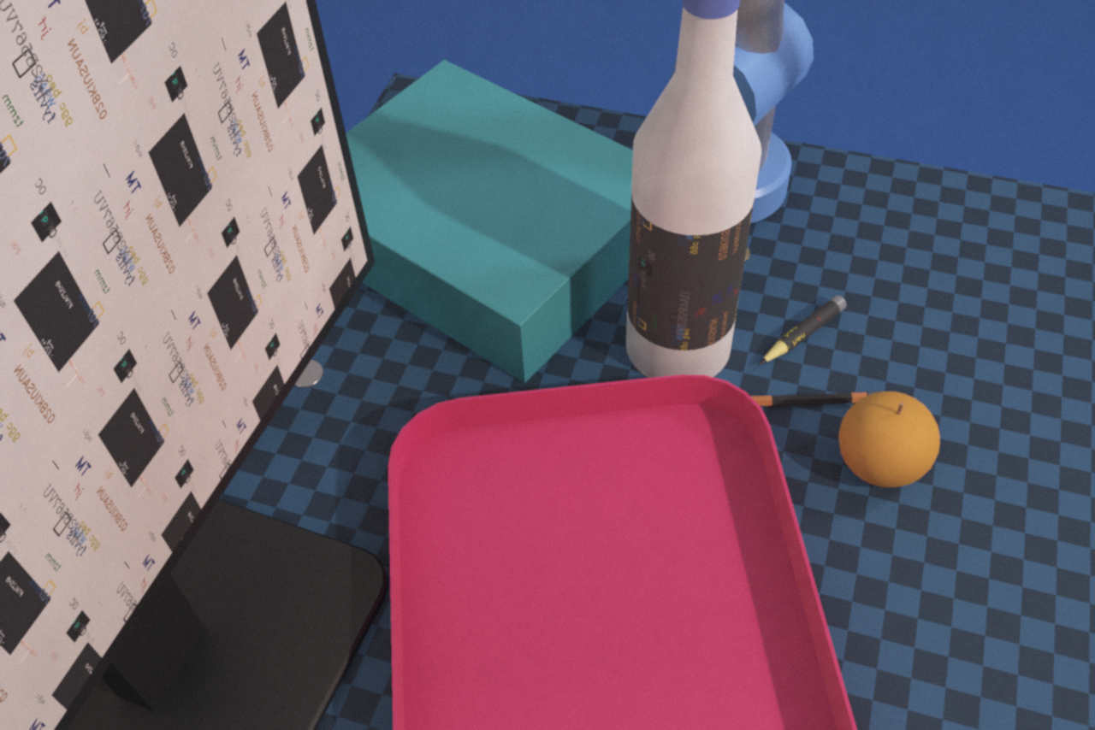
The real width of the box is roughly 25 cm.
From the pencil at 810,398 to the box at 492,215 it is 26 cm.
